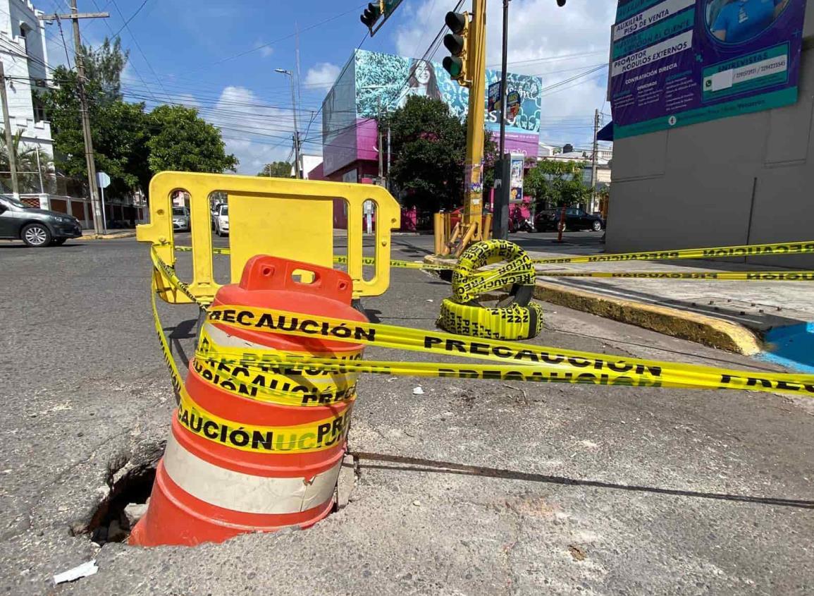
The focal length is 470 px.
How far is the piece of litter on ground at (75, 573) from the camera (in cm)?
166.7
